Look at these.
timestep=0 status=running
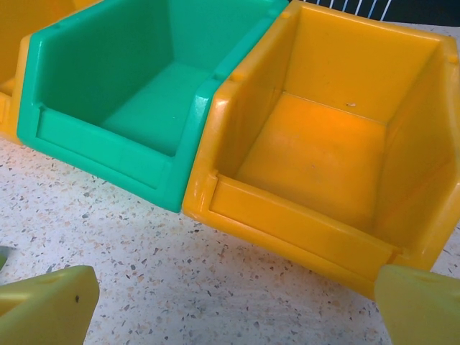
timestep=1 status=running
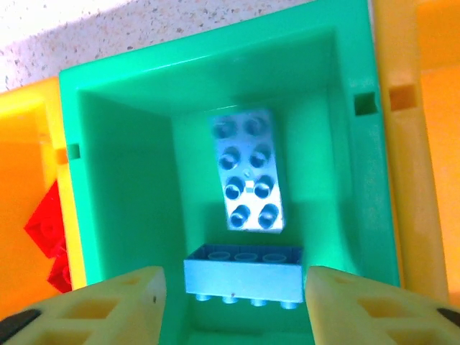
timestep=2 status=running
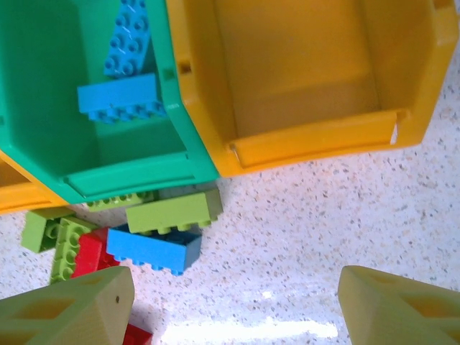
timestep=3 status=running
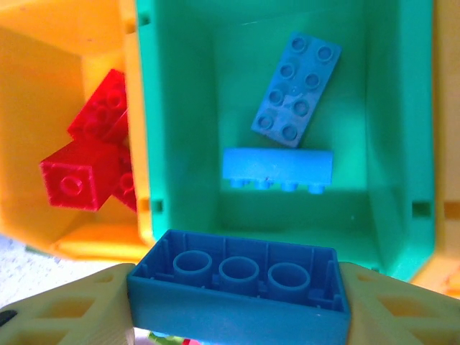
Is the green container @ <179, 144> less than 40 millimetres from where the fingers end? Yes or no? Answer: No.
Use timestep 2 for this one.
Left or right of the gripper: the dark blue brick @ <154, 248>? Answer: Left.
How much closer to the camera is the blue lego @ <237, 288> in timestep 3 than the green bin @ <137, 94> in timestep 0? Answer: 180 millimetres.
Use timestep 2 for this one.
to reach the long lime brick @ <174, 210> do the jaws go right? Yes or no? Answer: No.
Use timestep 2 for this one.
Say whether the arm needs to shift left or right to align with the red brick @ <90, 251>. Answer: Left.
